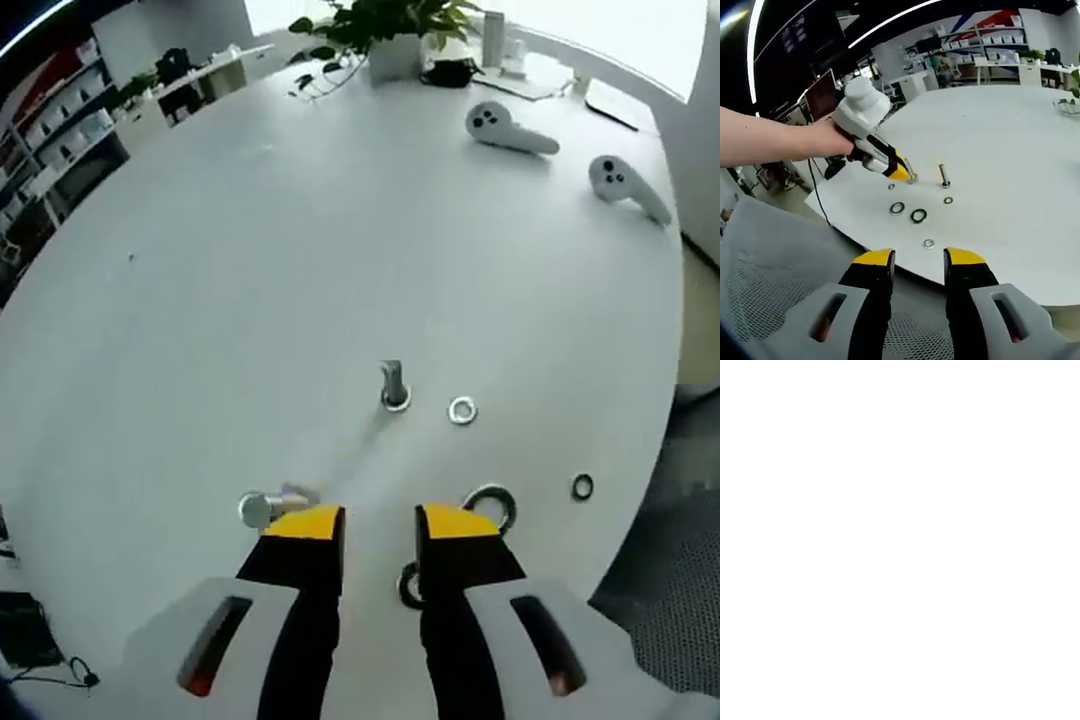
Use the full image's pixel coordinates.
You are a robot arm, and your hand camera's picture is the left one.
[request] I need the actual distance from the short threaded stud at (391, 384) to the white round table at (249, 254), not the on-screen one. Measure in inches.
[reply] 8.2
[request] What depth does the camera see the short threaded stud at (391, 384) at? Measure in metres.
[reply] 0.175
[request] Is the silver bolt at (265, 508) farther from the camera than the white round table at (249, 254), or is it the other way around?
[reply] white round table
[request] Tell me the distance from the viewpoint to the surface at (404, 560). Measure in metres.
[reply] 0.165
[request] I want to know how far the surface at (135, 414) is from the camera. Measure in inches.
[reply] 9.1
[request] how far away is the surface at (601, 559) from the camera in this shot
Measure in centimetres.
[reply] 13.7
